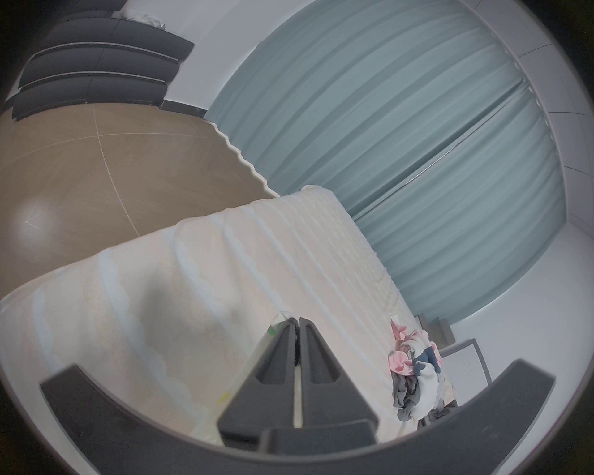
Which of the two, point (230, 325) or point (360, 290), is further from the camera?

Point (360, 290)

How far off is point (267, 186) from whoever took this picture?

136.8 cm

Depth of point (201, 169) from the viewer?

87.5 cm

how far away is point (230, 325) from point (403, 197)

127.5 cm

In terms of depth, which comes first from the camera: point (403, 197) or point (405, 277)?

Point (403, 197)

is point (405, 214) closer than 200 cm to the camera
Write 1 for yes and 0 for no.

1

